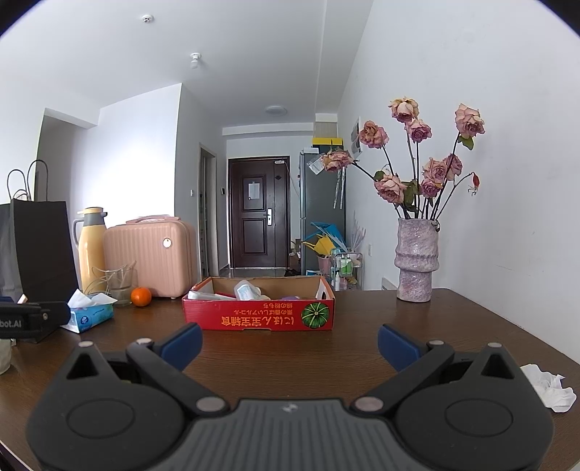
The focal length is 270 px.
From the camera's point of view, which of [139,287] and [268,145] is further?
[268,145]

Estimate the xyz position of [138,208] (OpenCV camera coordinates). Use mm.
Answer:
(-1845, -642, 2850)

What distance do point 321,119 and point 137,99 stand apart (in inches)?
106.10

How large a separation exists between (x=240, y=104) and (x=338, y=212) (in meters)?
2.214

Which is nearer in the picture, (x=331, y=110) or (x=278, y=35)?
(x=278, y=35)

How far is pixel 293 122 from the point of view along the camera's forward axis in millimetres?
4351

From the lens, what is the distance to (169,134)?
8.882ft

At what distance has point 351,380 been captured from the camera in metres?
0.377

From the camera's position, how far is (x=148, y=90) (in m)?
2.566

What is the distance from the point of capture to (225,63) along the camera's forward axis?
90.33 inches

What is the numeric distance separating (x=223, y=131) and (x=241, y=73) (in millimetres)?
2095

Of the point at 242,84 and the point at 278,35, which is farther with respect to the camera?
the point at 242,84

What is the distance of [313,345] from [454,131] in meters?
0.857

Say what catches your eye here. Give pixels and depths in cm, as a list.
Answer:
- orange [140, 296]: 68.7 cm
- red cardboard box [259, 315]: 55.8 cm
- white bottle [247, 290]: 61.4 cm

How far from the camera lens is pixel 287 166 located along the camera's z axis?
486.7 centimetres

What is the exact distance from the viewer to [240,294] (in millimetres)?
617

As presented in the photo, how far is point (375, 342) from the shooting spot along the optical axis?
0.503 meters

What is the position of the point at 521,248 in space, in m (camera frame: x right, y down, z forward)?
(0.568, -0.034, 0.484)
